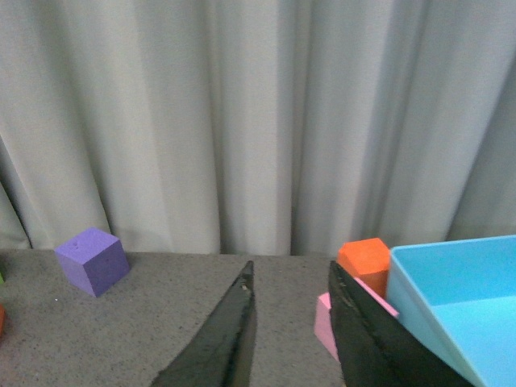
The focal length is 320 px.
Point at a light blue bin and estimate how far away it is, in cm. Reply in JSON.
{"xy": [457, 322], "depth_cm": 38.1}
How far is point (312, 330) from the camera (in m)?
0.377
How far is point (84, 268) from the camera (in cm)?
40.1
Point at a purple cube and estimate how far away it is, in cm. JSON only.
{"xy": [92, 258], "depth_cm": 40.8}
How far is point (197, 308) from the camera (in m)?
0.411
